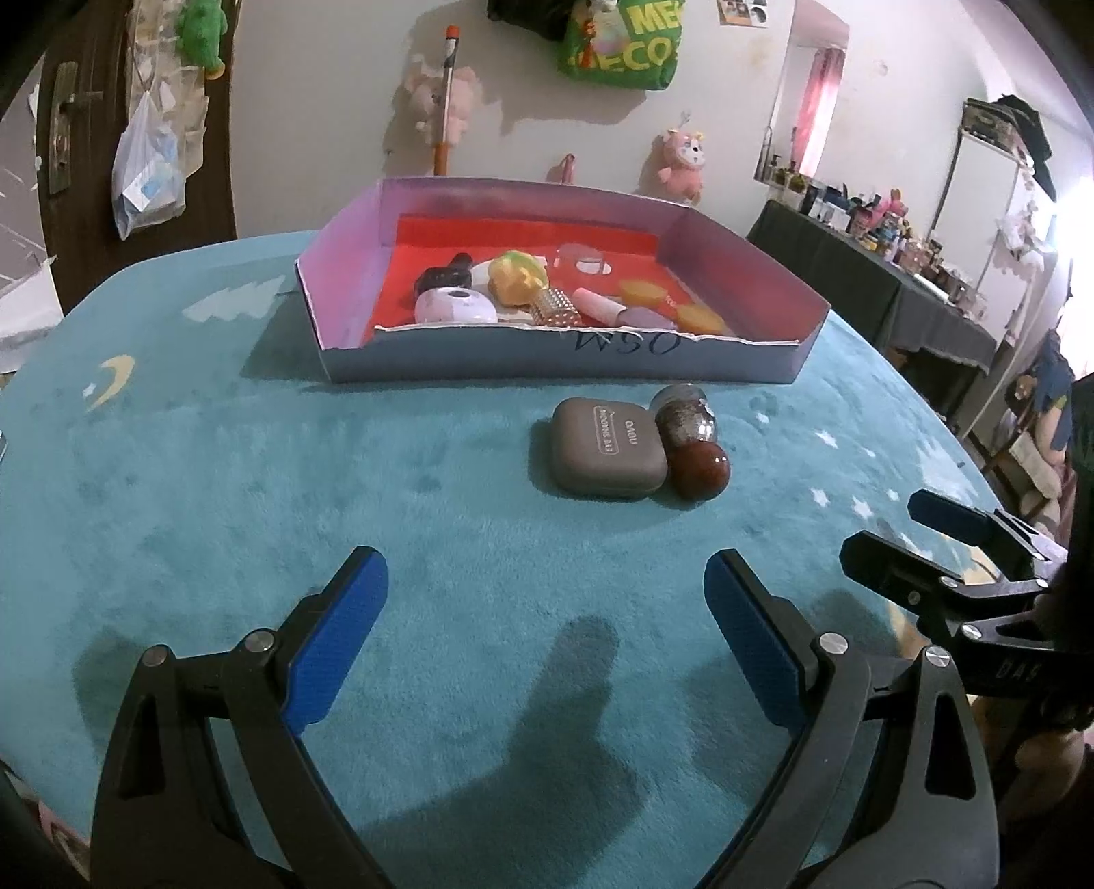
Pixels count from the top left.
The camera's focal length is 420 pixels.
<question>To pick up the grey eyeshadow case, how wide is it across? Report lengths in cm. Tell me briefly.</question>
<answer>4.9 cm</answer>
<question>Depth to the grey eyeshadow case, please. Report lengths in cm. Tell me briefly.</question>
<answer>About 17.2 cm from the camera.</answer>
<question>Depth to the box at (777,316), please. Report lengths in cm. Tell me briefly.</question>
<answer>Roughly 28.3 cm from the viewpoint.</answer>
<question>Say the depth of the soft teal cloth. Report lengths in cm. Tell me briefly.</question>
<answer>The soft teal cloth sits about 11.0 cm away.</answer>
